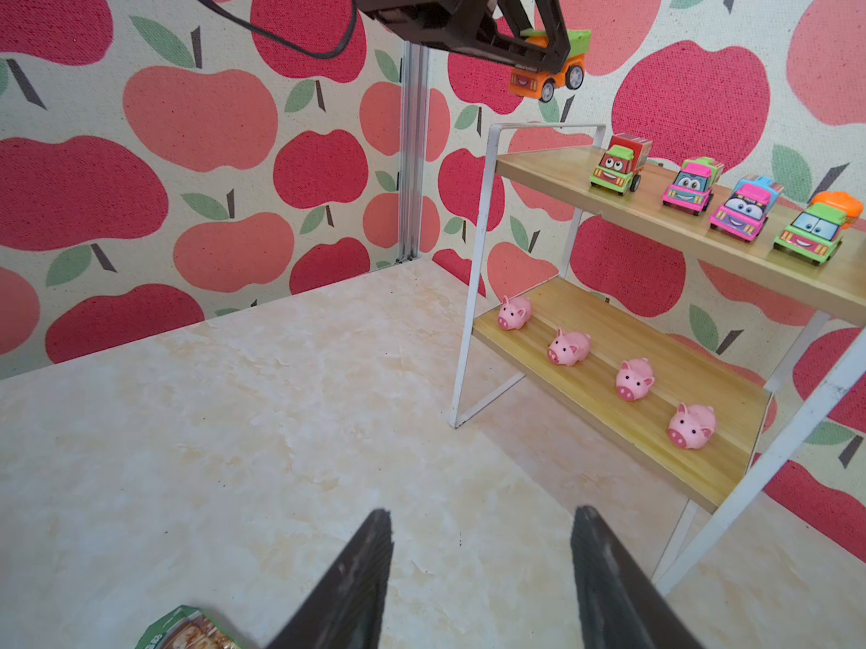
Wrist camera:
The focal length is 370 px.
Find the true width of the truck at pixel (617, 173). 3.2 cm
